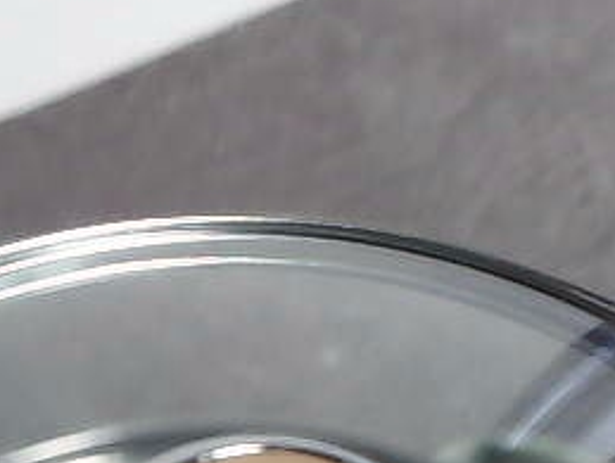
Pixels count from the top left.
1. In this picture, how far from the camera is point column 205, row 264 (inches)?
Approx. 7.5 inches
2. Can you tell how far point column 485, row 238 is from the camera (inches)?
Approx. 23.0 inches
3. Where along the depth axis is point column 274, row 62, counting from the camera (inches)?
Approx. 29.0 inches
